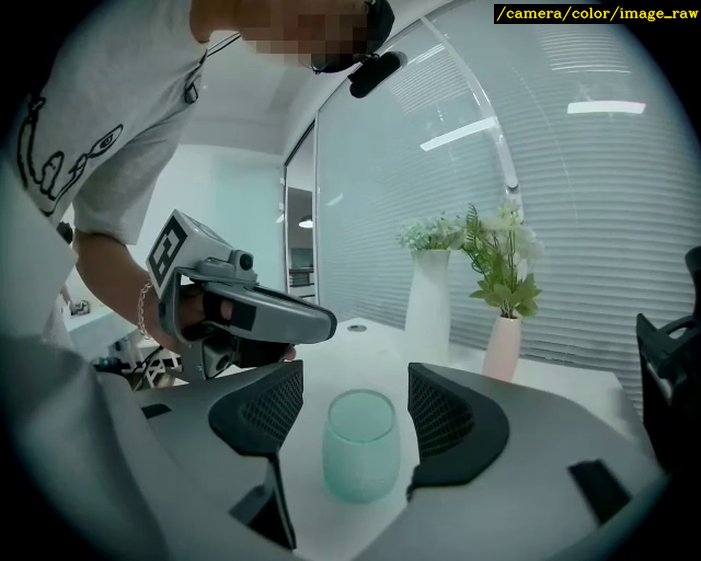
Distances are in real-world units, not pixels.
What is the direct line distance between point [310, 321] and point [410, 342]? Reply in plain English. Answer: Point [310, 321] and point [410, 342] sit about 0.264 meters from each other.
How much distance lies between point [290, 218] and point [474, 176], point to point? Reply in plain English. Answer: A straight line from point [290, 218] to point [474, 176] would be 1.899 meters long.
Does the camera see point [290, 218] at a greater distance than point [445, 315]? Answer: yes
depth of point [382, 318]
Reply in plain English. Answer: From where the picture was taken, point [382, 318] is about 0.707 meters away.
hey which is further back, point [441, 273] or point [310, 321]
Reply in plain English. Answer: Between point [310, 321] and point [441, 273], the one that lies farther from the camera is point [441, 273].
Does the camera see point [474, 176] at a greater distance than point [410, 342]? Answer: yes
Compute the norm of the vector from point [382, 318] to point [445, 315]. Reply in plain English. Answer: The real-world distance between point [382, 318] and point [445, 315] is approximately 0.446 meters.
